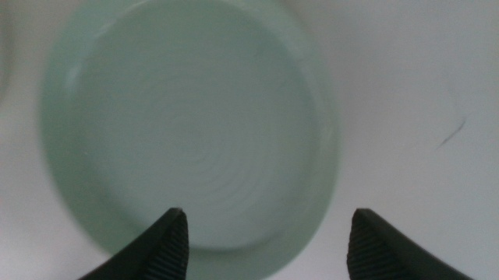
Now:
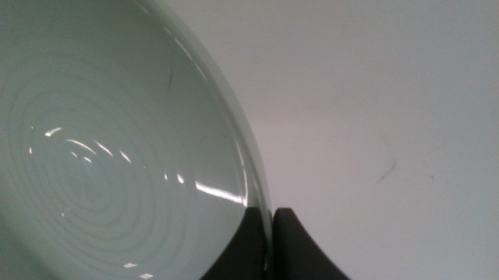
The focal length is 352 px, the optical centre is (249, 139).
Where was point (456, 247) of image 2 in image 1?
out of view
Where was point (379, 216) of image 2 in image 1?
[426, 189]
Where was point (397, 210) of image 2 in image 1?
[451, 181]
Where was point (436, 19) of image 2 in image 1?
out of view
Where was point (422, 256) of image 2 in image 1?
[485, 240]
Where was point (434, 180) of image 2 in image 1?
out of view
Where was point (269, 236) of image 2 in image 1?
on the gripper
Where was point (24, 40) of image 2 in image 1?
out of view
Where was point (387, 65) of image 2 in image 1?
out of view
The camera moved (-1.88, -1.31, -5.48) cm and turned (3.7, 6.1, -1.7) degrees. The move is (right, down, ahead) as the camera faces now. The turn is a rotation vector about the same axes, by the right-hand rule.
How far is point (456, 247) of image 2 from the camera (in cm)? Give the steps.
In image 1: out of view, so can't triangulate
Estimated depth ≈ 25.0 cm
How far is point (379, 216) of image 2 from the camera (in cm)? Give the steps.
In image 1: (426, 189)
Lens distortion: small
Without the rotation = (426, 189) rotated by (-3.7, -6.1, 1.7) degrees = (381, 214)
Disparity in x = 381 − 379 = 2 px, too small to triangulate
Estimated depth ≈ 25.7 cm
